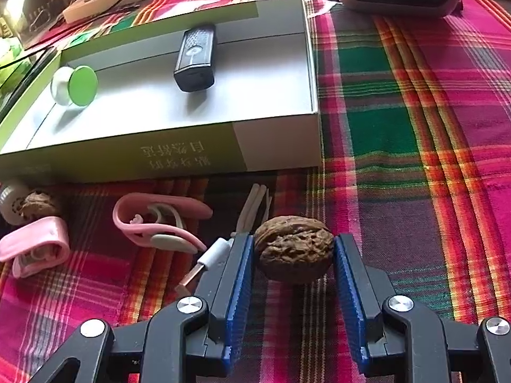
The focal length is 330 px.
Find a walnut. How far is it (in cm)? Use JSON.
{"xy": [294, 248], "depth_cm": 11.0}
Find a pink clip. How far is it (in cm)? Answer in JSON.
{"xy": [37, 245], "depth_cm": 12.7}
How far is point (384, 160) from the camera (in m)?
0.16
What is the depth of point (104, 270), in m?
0.14
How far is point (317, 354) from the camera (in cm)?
10.8
